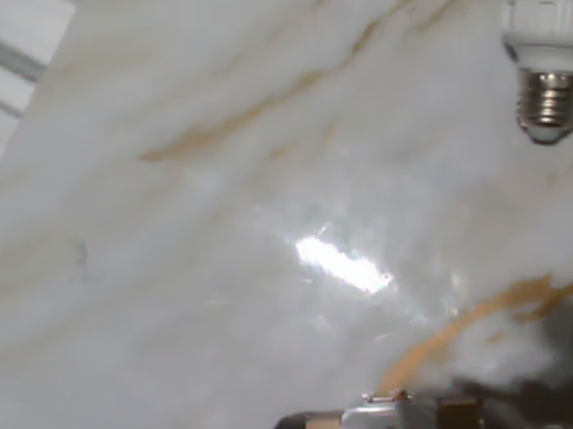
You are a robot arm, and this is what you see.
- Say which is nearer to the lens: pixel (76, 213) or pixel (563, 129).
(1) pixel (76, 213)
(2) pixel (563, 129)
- (2) pixel (563, 129)
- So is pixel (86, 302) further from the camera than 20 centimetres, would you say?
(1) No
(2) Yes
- (2) Yes
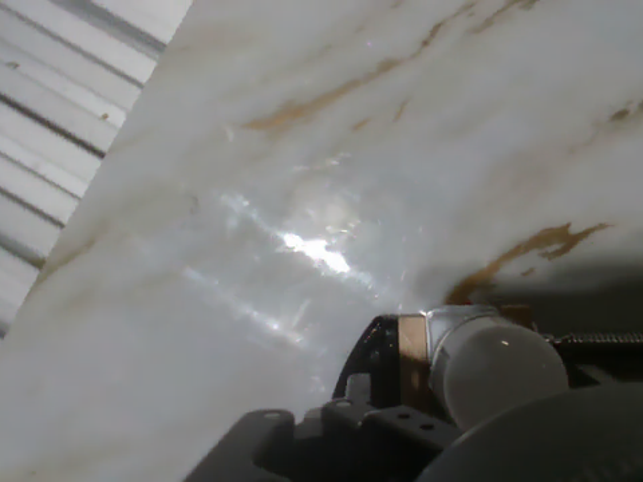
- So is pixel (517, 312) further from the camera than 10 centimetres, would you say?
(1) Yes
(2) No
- (1) Yes
